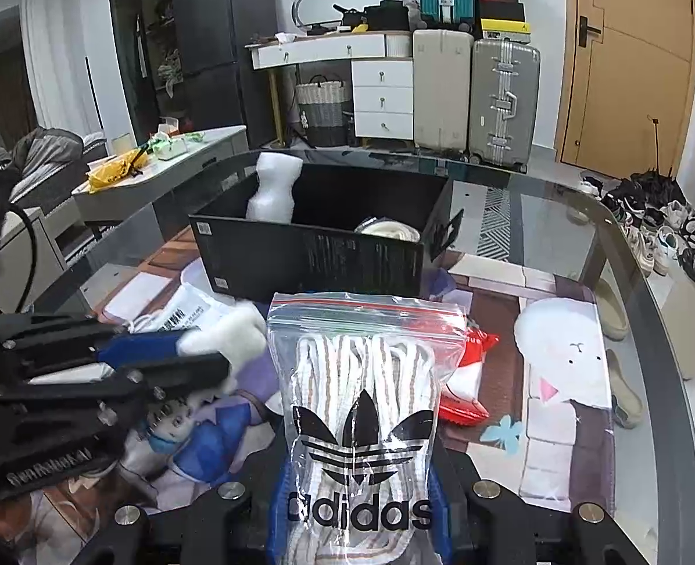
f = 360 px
**What's the as-the-crow-flies distance from the printed mat at column 562, row 433 to point column 362, row 85?**
Roughly 203.8 centimetres.

**What's the distance from my viewpoint to the printed mat at column 562, row 433?**
Roughly 16.7 centimetres.

**What depth does the camera see the open black box at column 318, row 259 at?**
Roughly 22.6 centimetres.

**Which one is farther, camera-wise: point column 540, row 525 or point column 351, row 457?**
Point column 351, row 457.

**In the actual world, point column 540, row 525 is how far from the open black box at column 318, row 259?**
Roughly 19.1 centimetres.

**Along the viewing direction, how far away is point column 492, row 125?**
Roughly 163.2 centimetres.

**Depth to point column 568, row 544, please.**
Roughly 5.2 centimetres.

**How far away does point column 566, row 159 sit from the point where this was shot?**
Roughly 195.3 centimetres.

